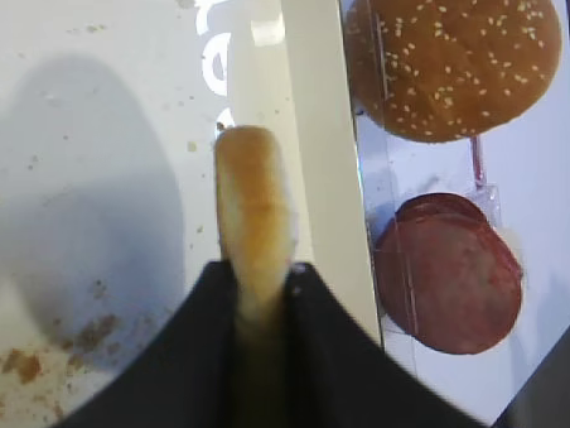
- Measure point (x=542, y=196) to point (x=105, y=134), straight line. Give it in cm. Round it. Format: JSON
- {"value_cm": 44}
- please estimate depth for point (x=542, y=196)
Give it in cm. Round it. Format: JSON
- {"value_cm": 53}
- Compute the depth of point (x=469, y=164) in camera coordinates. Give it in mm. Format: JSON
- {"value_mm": 422}
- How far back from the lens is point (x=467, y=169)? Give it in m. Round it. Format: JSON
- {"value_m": 0.42}
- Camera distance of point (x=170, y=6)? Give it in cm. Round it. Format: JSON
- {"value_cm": 21}
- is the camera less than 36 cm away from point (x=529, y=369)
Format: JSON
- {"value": false}
